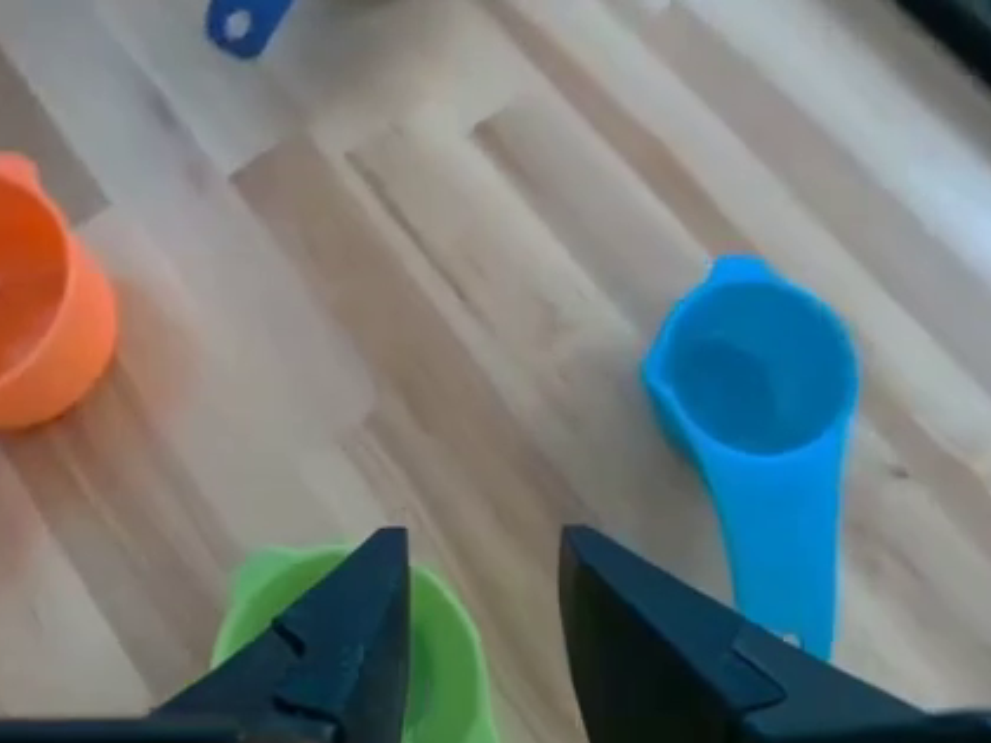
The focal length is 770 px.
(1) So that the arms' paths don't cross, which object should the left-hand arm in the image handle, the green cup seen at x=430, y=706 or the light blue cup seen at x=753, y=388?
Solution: the green cup
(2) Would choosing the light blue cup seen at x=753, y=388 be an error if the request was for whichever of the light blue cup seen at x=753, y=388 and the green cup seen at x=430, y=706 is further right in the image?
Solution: no
